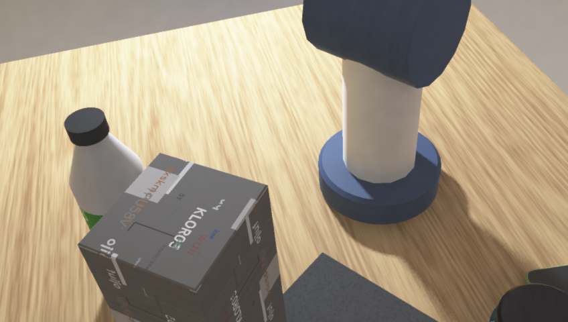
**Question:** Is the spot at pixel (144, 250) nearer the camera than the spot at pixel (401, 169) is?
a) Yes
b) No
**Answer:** a)

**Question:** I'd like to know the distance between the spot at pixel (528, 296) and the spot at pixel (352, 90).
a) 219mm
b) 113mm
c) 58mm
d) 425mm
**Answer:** a)

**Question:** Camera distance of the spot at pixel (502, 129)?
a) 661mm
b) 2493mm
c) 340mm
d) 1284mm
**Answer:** a)

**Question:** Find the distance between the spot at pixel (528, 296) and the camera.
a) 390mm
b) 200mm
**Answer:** a)

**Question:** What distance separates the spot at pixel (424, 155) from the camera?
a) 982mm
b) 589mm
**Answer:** b)

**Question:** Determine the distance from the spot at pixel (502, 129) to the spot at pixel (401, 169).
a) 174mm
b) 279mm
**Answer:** a)

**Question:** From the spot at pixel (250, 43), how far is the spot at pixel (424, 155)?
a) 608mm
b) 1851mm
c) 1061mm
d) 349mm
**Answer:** d)

